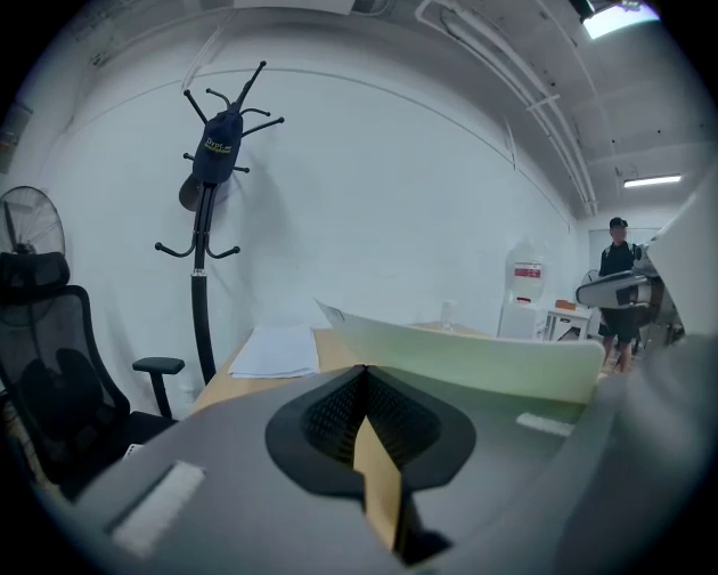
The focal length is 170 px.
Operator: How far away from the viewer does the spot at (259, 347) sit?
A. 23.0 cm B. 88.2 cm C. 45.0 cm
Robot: C.
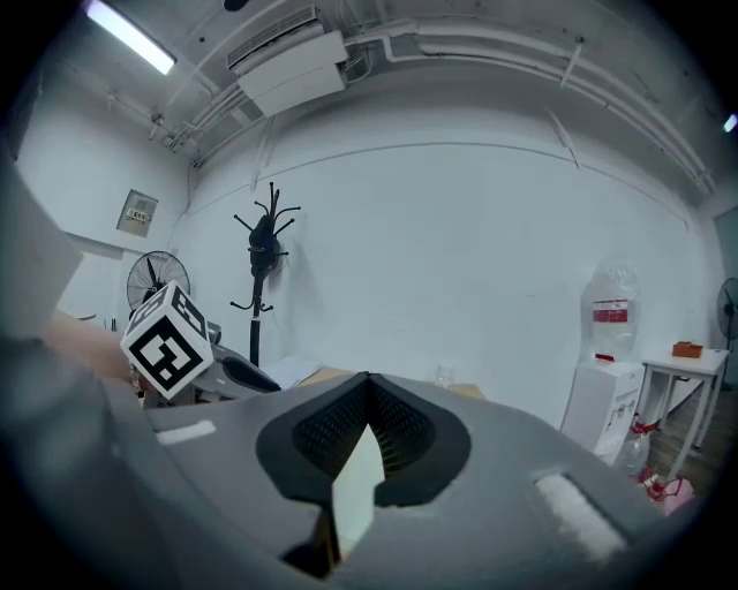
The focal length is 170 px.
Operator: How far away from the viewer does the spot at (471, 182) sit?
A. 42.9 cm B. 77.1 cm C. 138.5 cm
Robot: B.
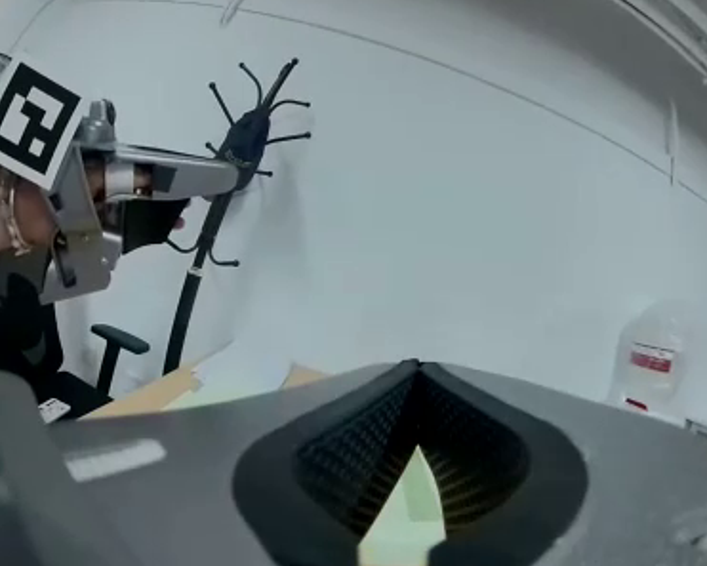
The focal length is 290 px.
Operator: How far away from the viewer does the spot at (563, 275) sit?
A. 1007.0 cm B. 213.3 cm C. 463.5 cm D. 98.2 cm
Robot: D.
